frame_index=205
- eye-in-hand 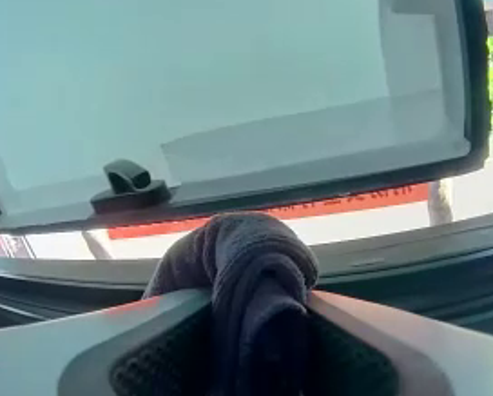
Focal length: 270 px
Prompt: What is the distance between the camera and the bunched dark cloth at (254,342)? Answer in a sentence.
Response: From the lens, the bunched dark cloth at (254,342) is about 8.0 cm away.

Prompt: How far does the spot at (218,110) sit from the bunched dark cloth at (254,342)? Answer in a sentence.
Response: A straight line from the bunched dark cloth at (254,342) to the spot at (218,110) would be 24.8 cm long.

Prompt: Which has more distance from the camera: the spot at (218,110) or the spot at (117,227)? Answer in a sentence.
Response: Seen from the camera, of the spot at (117,227) and the spot at (218,110) the further one is the spot at (117,227).

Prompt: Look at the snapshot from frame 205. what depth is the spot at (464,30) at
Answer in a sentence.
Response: Along the camera's viewing axis, the spot at (464,30) is 15.3 cm out.

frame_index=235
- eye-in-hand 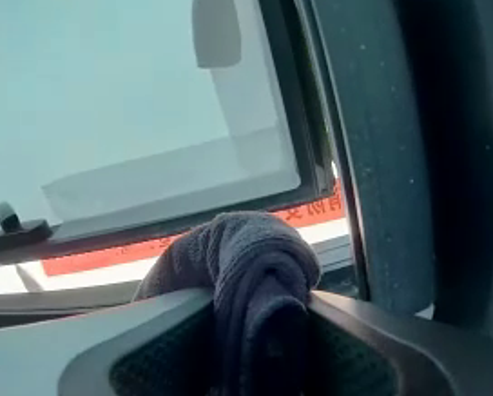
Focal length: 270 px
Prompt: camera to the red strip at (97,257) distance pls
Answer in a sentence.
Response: Along the camera's viewing axis, the red strip at (97,257) is 32.1 cm out.

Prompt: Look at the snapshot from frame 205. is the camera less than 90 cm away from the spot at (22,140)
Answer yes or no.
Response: yes

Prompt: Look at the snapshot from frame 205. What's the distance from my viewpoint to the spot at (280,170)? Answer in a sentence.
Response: Relative to the camera, the spot at (280,170) sits at a depth of 29.5 cm.

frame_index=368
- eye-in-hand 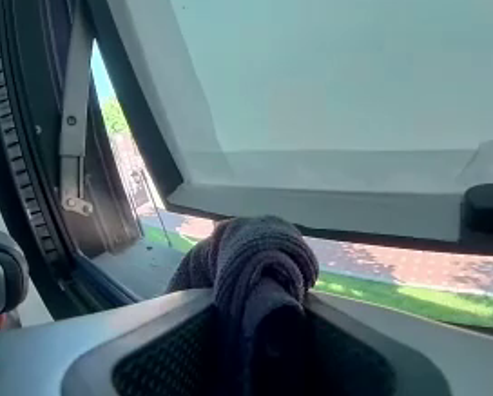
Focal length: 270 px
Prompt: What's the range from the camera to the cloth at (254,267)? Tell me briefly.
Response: The camera depth at the cloth at (254,267) is 9.1 cm.

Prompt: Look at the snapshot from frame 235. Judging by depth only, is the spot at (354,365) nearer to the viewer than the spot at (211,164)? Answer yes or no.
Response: yes

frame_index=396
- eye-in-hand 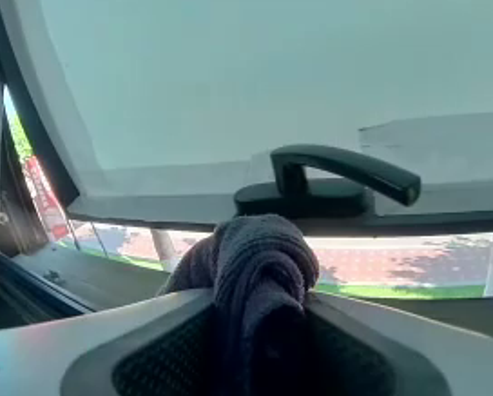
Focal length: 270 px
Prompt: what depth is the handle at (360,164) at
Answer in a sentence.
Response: The camera is separated from the handle at (360,164) by 14.6 cm.

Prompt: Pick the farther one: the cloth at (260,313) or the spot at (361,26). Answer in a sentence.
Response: Of the cloth at (260,313) and the spot at (361,26), the one farther from the camera is the spot at (361,26).

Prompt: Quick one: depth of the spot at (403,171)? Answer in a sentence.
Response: The distance from the camera to the spot at (403,171) is 13.2 cm.

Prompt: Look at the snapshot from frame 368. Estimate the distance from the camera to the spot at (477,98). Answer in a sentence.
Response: The photo places the spot at (477,98) at a depth of 13.8 cm.

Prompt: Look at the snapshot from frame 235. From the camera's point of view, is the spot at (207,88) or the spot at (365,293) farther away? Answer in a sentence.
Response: Comparing how far the spot at (365,293) and the spot at (207,88) are from the camera, the farther is the spot at (207,88).

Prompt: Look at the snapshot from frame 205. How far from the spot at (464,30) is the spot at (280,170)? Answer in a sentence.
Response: In the real scene, the spot at (280,170) and the spot at (464,30) are separated by 22.0 cm, point to point.

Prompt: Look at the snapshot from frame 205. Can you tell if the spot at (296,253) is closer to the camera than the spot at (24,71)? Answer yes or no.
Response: yes

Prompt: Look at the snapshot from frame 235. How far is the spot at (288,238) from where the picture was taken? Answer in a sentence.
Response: From where the picture was taken, the spot at (288,238) is about 9.4 cm away.

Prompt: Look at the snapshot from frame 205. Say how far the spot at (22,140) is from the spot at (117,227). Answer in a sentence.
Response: distance from the spot at (22,140) to the spot at (117,227) is roughly 23.7 cm

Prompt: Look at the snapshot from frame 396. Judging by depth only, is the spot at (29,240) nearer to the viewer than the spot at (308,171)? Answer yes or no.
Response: no

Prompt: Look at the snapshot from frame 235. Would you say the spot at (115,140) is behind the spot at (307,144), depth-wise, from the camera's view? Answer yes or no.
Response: yes

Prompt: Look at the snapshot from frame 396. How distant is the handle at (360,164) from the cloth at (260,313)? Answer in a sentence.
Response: The distance of the cloth at (260,313) from the handle at (360,164) is about 10.2 cm.

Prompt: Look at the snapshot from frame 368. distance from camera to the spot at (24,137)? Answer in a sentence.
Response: Along the camera's viewing axis, the spot at (24,137) is 23.4 cm out.

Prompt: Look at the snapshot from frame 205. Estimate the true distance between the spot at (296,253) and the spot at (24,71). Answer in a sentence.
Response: Going straight from the spot at (296,253) to the spot at (24,71) covers 45.5 cm.

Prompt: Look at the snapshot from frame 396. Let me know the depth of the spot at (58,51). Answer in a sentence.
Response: The spot at (58,51) lies at roughly 30.6 cm from the camera.

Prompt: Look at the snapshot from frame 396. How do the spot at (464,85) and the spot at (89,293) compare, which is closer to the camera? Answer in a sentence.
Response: Depth-wise, of the spot at (464,85) and the spot at (89,293), the nearer is the spot at (464,85).

